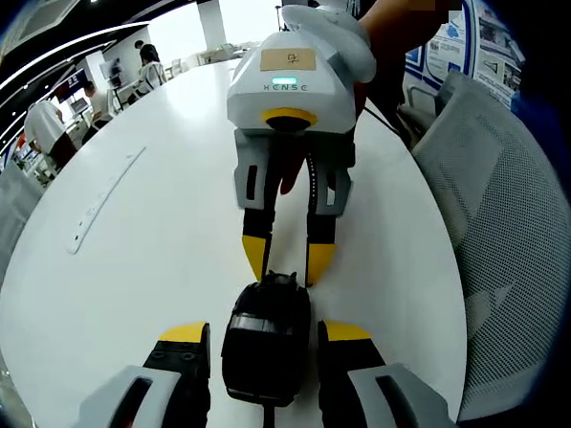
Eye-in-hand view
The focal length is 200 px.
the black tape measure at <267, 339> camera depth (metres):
0.078
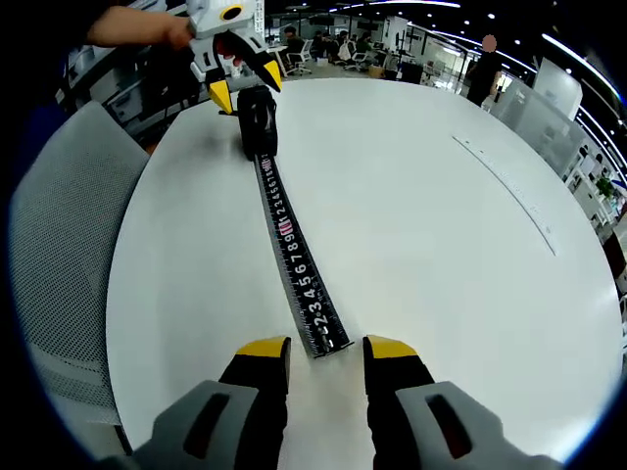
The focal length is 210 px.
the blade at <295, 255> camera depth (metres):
0.153
